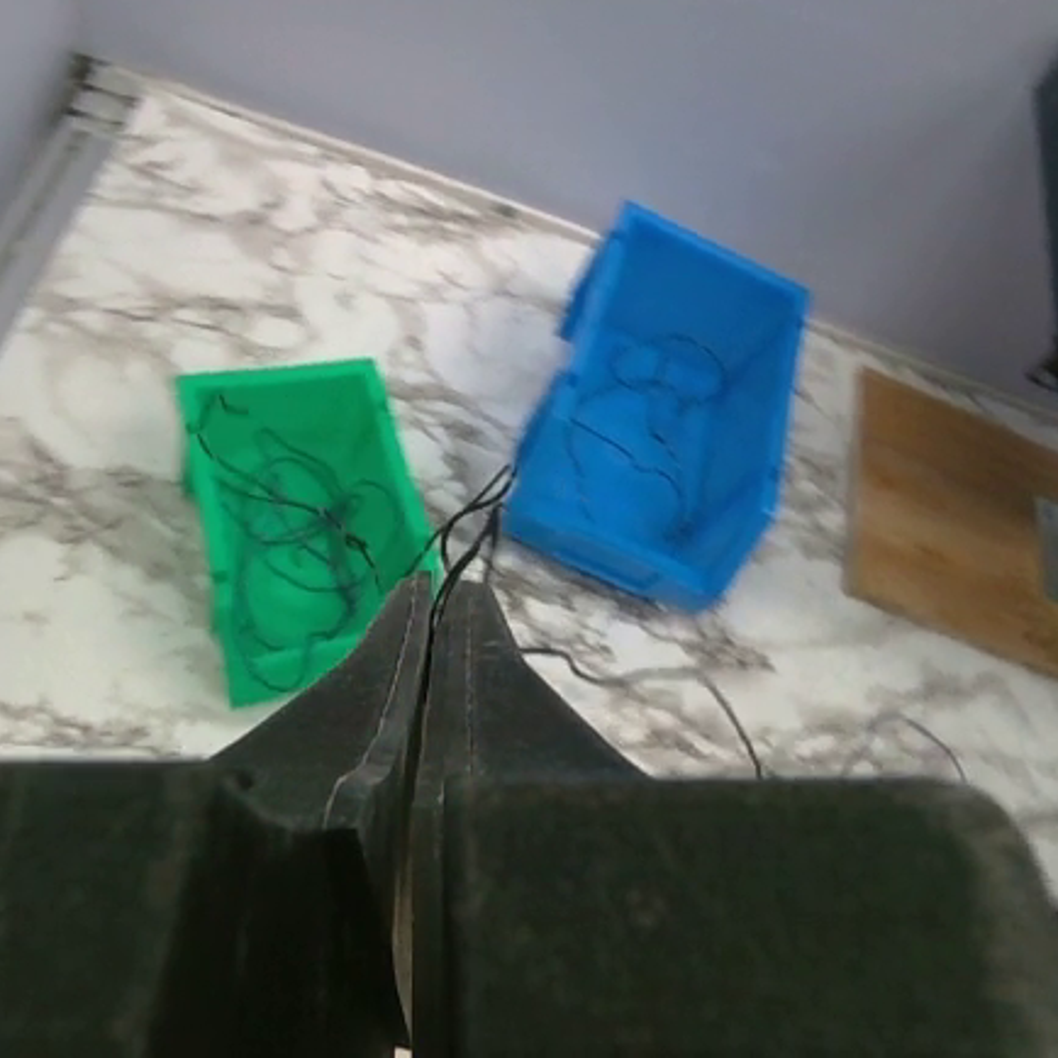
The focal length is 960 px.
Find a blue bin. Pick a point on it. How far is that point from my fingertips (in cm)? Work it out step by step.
Where the fingertips would meet: at (448, 605), depth ~ 14.9 cm
Blue bin: at (654, 447), depth ~ 71.3 cm
Forward = object depth - fingertip depth = 71.3 - 14.9 = 56.4 cm
Right of the fingertips ~ 12.9 cm
Down from the fingertips ~ -4.6 cm
Straight-line distance = sqrt(forward**2 + right**2 + down**2) = sqrt(56.4**2 + 12.9**2 + (-4.6)**2) = 58.0 cm
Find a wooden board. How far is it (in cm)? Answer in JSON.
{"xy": [947, 544], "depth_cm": 75.0}
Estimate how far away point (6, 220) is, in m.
0.67
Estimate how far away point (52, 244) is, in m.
0.65
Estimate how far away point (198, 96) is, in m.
0.75
